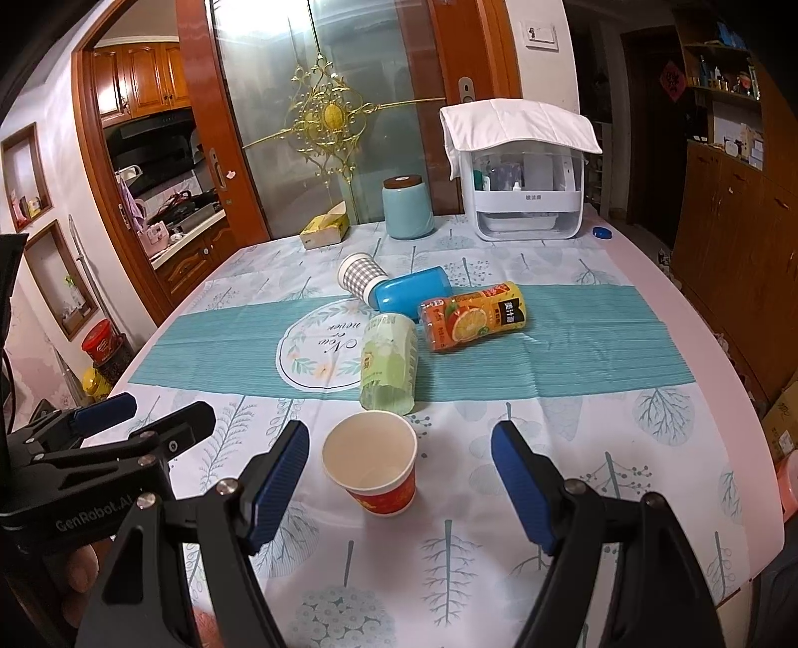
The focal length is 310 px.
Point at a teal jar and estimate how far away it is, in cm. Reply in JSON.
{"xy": [407, 210], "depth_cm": 61.7}
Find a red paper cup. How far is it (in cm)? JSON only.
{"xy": [371, 471], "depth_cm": 19.9}
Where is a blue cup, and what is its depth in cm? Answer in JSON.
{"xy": [409, 296], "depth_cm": 40.2}
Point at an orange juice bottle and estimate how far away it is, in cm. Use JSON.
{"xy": [474, 316], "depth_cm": 34.6}
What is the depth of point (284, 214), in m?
0.841
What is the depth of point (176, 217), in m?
1.350
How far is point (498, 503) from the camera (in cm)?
22.9
